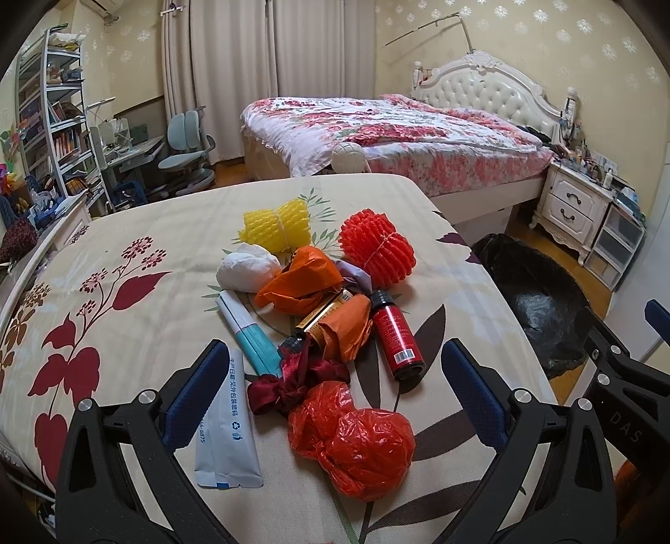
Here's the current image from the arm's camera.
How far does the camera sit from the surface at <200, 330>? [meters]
0.193 m
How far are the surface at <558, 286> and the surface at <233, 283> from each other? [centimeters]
52.6 cm
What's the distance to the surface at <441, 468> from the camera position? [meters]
0.113 m
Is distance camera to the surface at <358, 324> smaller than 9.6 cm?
No
